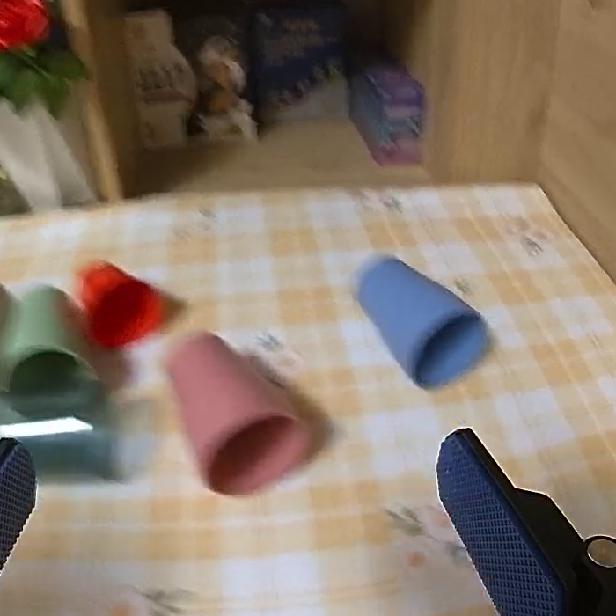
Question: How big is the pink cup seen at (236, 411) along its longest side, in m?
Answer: 0.121 metres

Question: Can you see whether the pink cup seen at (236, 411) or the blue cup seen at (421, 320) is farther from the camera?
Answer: the blue cup

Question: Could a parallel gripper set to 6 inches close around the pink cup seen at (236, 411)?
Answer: yes

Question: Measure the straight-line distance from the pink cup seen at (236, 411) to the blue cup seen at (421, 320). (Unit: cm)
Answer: 15.5 centimetres

